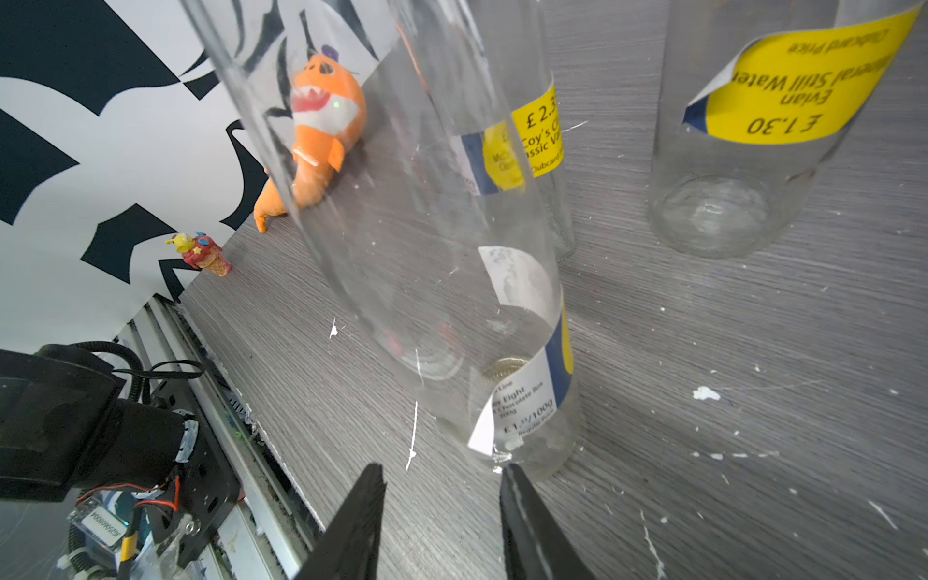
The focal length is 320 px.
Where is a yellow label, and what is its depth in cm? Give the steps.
Location: (536, 119)
Edge pixels: (533, 101), (543, 174)
Size in pixels = √((543 - 533)² + (174 - 101)²) = 74 px
True size ≈ 3.4 cm
Depth = focal length × true size / size in pixels = 320 × 3.4 / 74 = 14.7 cm
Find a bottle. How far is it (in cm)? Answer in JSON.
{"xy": [775, 69], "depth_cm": 10.8}
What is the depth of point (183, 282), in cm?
52.9
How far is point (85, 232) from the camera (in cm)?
43.2
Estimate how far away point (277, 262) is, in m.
0.409
